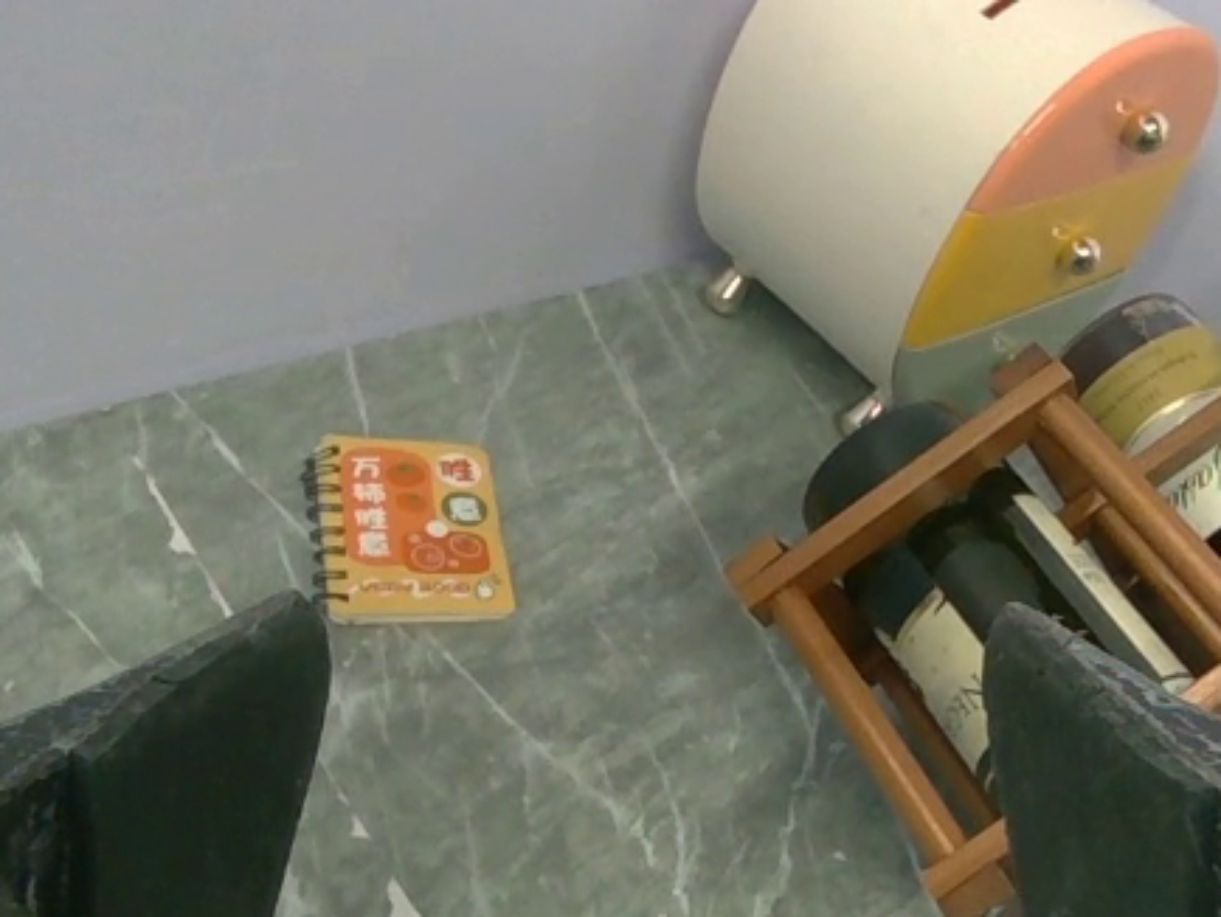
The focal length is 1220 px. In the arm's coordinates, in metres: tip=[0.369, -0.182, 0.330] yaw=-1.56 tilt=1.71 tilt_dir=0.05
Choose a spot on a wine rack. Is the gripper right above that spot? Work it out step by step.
Wine rack: at (921, 488)
Spot straight below the gripper: below the picture
Gap right in the picture ≈ 0.109 m
Gap up in the picture ≈ 0.178 m
Picture right, in the arm's axes = (cos(yaw), sin(yaw)) = (cos(-1.56), sin(-1.56)) = (0.011, -1.000)
Picture up, in the arm's axes = (-sin(yaw), cos(yaw)) = (1.000, 0.011)
Move = gap right × picture right + gap up × picture up = 0.109 × (0.011, -1.000) + 0.178 × (1.000, 0.011) = (0.179, -0.107) m
Goal = tip + move = (0.369, -0.182) + (0.179, -0.107) = (0.548, -0.289) m
Distance to move = √(0.179² + (-0.107)²) = 0.209 m
Lined up (within 0.02 m)? 0.209 ≥ 0.02, so no
